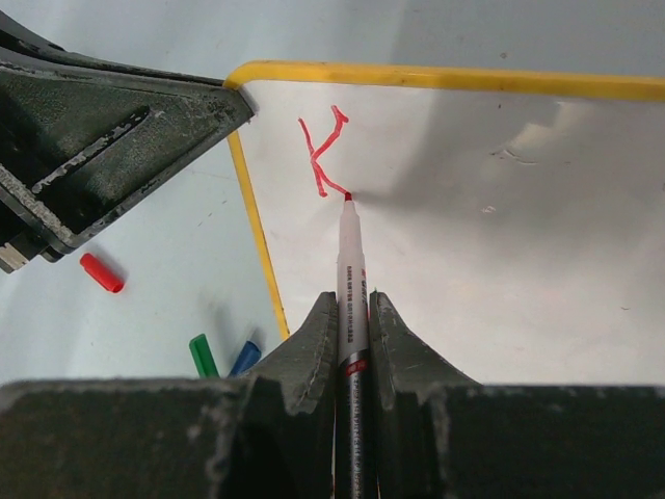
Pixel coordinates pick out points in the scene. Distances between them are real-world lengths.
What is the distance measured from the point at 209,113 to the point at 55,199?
0.207 ft

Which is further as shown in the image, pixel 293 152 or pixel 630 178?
pixel 293 152

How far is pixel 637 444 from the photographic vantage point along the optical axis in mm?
30

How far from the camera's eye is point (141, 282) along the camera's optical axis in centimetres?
37.3

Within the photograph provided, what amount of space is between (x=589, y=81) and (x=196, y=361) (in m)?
0.291

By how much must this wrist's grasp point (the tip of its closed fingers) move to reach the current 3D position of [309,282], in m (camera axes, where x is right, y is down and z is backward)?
(-0.020, -0.001, -0.078)

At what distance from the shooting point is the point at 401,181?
0.172 meters

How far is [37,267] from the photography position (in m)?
0.404

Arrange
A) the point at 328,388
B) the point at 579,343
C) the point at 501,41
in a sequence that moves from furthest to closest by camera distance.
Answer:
1. the point at 501,41
2. the point at 579,343
3. the point at 328,388

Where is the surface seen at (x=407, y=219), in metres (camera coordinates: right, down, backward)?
(0.031, -0.012, -0.182)

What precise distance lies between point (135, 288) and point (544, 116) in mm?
336

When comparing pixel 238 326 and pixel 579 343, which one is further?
pixel 238 326

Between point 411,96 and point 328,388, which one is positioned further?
point 411,96

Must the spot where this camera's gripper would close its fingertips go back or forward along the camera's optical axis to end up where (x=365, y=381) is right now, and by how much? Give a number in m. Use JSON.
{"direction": "back", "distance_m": 0.047}

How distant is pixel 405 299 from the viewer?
0.211 m

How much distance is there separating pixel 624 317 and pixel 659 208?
0.054m

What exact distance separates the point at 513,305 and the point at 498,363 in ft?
0.134

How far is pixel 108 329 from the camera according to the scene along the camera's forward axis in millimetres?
376

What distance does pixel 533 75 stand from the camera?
13.4 cm

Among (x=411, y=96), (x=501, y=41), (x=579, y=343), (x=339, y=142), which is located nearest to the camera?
(x=411, y=96)

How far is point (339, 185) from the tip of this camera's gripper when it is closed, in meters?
0.056

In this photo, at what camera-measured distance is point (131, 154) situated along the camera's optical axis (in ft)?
0.563

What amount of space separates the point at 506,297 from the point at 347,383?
0.375ft

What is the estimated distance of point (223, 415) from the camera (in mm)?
35

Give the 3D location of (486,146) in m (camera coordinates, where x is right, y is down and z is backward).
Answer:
(0.054, -0.036, -0.152)

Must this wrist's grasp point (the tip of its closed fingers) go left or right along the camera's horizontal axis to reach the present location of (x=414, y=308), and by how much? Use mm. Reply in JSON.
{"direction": "right", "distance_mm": 31}

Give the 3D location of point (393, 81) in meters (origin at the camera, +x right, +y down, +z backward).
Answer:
(0.021, -0.056, -0.149)
